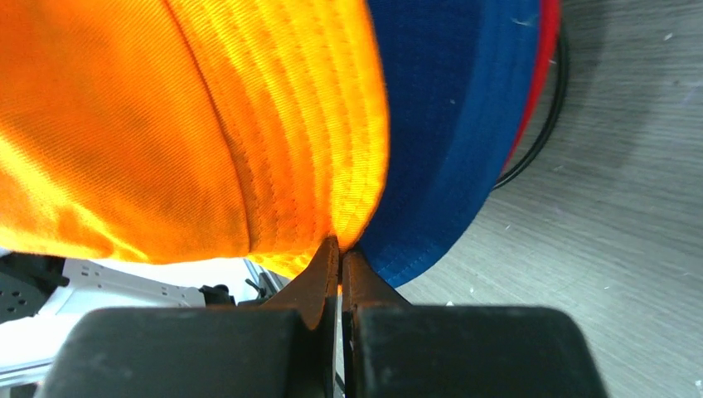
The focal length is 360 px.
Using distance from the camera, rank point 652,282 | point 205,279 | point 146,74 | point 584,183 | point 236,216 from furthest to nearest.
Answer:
point 205,279, point 584,183, point 652,282, point 236,216, point 146,74

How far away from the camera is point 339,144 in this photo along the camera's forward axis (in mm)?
124

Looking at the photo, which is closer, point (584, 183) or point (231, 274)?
point (584, 183)

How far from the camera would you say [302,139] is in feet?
0.409

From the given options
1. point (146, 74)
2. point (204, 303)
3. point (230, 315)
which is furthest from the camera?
point (204, 303)

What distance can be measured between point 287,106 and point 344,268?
56 mm

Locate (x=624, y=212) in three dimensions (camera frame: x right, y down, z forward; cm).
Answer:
(13.2, 0.5, 16.9)

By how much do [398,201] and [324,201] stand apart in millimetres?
38

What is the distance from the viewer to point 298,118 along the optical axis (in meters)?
0.121

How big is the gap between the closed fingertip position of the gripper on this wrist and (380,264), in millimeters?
30

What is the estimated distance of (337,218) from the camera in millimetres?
139

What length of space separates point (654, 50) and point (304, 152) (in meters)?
0.162

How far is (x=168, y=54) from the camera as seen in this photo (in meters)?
0.112

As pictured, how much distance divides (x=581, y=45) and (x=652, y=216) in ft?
0.304

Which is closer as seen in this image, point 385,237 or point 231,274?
point 385,237

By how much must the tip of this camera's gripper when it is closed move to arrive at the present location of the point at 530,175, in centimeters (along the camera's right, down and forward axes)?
(11.2, -3.5, 6.2)

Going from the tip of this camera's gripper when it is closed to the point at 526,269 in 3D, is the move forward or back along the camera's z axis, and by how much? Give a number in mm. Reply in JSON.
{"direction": "forward", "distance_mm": 64}

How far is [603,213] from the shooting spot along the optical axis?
0.177m

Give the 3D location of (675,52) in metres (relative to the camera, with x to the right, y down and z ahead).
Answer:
(0.140, -0.064, 0.151)

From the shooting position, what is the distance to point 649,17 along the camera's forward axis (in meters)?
0.159

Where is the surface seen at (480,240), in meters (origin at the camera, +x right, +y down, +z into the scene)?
(0.091, 0.025, 0.243)

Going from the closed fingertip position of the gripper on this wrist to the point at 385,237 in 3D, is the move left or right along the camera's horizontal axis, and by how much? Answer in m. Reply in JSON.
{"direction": "right", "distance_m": 0.020}

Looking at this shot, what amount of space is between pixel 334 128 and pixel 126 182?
0.072 m

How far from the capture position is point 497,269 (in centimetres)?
23.1

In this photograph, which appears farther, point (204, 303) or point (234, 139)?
point (204, 303)

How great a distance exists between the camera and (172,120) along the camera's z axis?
0.121m

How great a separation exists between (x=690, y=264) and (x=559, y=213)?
0.059 m
